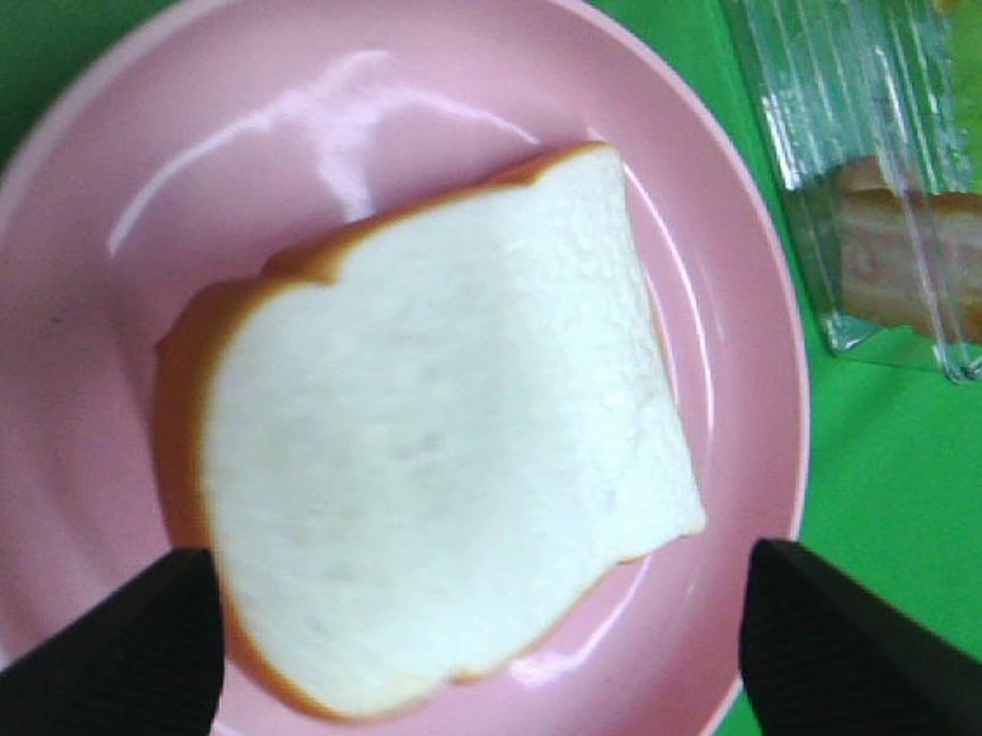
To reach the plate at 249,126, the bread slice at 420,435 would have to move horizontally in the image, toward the left.
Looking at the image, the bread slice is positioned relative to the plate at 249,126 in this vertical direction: down.
